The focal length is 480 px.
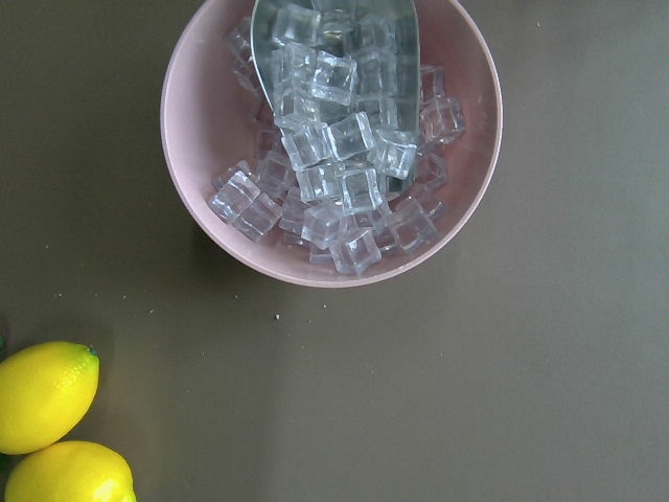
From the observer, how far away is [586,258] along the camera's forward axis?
14.71 inches

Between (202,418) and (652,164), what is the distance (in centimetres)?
40.2

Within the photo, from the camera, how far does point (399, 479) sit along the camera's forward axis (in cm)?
37.1

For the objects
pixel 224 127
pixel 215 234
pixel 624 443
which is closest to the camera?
pixel 215 234

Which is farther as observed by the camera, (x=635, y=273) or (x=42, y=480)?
(x=635, y=273)

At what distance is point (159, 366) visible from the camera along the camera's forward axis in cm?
37.7

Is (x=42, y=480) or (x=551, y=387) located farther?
(x=551, y=387)

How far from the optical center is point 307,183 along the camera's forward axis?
0.30 metres

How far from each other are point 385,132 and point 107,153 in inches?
9.11

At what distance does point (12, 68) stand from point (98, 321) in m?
0.22

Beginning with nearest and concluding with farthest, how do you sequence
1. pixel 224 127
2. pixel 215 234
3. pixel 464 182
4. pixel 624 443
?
pixel 215 234 < pixel 464 182 < pixel 224 127 < pixel 624 443

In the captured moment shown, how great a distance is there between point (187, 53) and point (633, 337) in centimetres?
37.7

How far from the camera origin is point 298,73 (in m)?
0.29

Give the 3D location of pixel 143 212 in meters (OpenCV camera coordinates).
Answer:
(-0.152, -0.029, 0.382)

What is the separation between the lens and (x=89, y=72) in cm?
38.7

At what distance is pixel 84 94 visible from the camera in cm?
38.6

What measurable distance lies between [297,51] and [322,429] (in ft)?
0.89

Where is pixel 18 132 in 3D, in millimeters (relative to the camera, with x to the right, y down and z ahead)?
(-254, -94, 386)

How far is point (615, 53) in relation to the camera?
0.38m

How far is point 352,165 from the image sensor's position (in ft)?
0.95

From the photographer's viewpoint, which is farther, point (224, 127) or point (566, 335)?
point (566, 335)

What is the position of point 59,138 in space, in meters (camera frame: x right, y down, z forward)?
(-0.221, -0.089, 0.385)

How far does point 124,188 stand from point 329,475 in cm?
27.5
